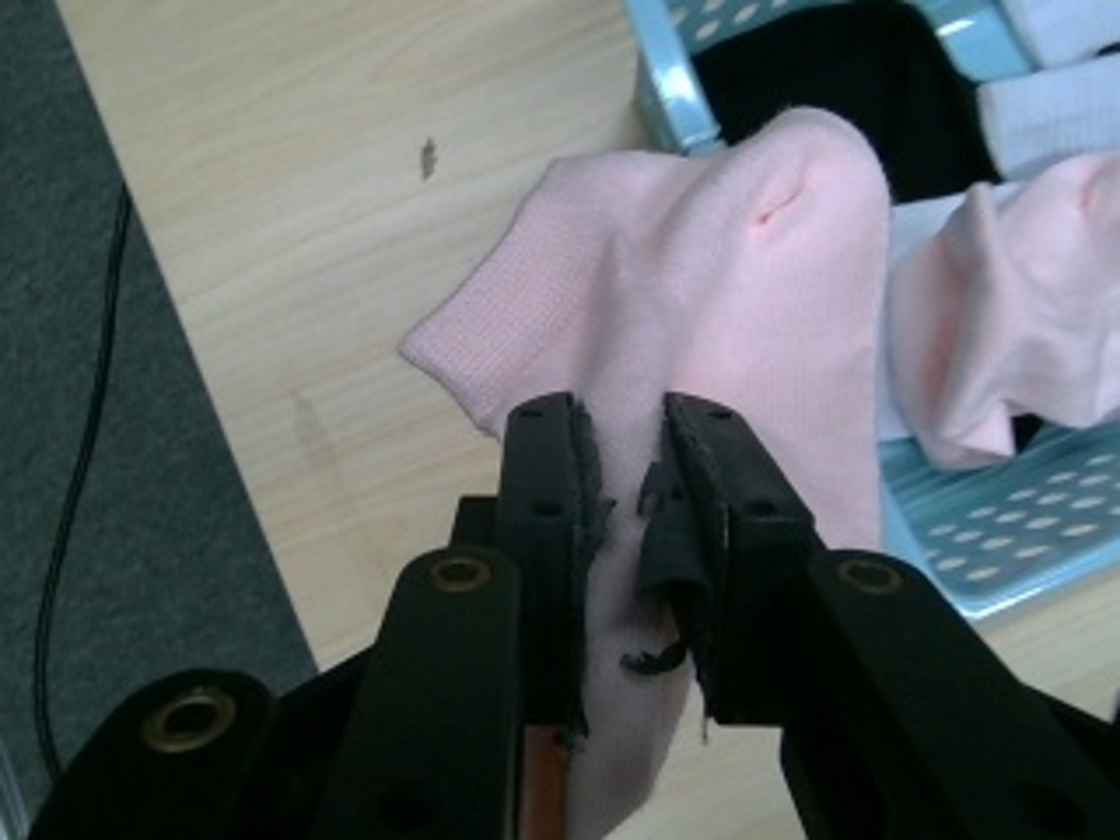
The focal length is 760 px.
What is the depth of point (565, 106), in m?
0.29
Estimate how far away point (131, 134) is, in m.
0.29
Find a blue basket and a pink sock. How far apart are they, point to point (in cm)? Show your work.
Blue basket: at (1020, 526), depth ≈ 22.9 cm
Pink sock: at (1044, 299), depth ≈ 23.0 cm
Offset across the image ≈ 7.0 cm
Depth offset = 23.0 − 22.9 = 0.1 cm
Total distance = √(offset across the image² + depth offset²) = √(7.0² + 0.1²) = 7.0 cm
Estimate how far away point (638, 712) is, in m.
0.09
